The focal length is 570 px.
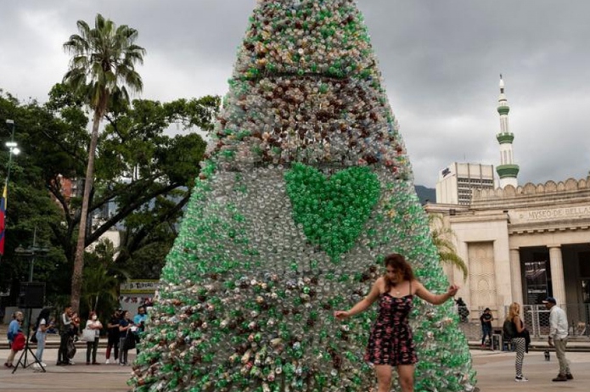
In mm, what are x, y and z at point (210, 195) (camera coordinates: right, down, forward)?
(-1150, -10, 7849)

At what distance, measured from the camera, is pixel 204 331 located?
23.3ft

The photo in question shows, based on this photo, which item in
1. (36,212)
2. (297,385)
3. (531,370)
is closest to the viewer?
(297,385)

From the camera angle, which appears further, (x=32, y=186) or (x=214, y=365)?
(x=32, y=186)

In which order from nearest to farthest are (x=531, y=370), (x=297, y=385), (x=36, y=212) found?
(x=297, y=385) < (x=531, y=370) < (x=36, y=212)

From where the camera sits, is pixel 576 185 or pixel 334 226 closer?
pixel 334 226

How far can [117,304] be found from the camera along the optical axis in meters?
34.0

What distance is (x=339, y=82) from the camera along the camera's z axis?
7762 mm

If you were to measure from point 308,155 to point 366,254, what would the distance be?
1.49 meters

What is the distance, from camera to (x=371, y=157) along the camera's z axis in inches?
297

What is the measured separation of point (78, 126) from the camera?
3260 cm

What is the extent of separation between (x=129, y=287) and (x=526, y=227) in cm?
2368

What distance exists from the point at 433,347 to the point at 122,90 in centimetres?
2436

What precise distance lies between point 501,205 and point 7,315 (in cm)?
3335

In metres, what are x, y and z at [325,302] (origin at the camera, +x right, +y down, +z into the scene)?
(0.37, 1.28, 6.87)

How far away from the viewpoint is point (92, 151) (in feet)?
90.5

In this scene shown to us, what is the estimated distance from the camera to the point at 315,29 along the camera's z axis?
25.7 feet

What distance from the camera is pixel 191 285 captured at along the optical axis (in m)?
7.36

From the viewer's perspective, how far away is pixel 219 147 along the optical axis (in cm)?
792

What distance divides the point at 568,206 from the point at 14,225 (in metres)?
31.1

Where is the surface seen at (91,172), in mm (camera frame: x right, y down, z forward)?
(-9778, -1142, 28062)

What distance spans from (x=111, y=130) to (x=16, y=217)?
6861mm

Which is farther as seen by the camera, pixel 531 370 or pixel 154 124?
pixel 154 124
